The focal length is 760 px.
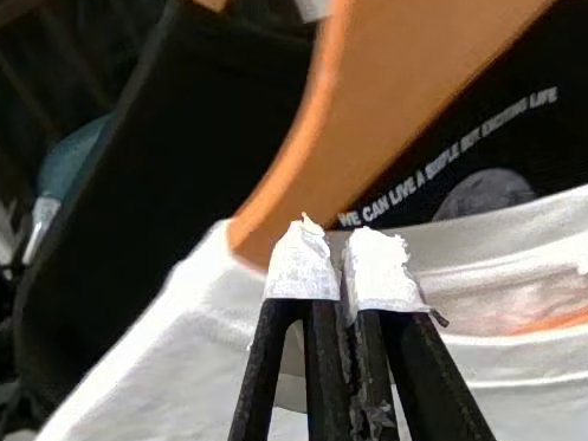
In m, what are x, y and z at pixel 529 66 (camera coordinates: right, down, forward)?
(0.134, -0.086, 0.447)

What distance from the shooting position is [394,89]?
179 mm

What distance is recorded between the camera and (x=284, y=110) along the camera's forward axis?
371 mm

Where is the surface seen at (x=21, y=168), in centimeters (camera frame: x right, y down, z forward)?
(-58.0, -10.6, 161.8)

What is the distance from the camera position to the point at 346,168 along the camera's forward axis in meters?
0.191

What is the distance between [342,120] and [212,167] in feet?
0.626

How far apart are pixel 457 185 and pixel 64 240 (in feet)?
0.751

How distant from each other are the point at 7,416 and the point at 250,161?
34.4cm

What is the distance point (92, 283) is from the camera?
0.363 m

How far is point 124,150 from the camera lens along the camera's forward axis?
0.350 m

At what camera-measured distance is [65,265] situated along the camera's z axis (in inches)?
14.02

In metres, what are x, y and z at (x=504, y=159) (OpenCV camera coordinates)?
(0.125, -0.035, 0.461)

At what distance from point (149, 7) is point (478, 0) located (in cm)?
143.8

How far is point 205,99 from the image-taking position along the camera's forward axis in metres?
0.355

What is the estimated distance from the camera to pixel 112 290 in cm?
36.7

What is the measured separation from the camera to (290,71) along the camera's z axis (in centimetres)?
36.4
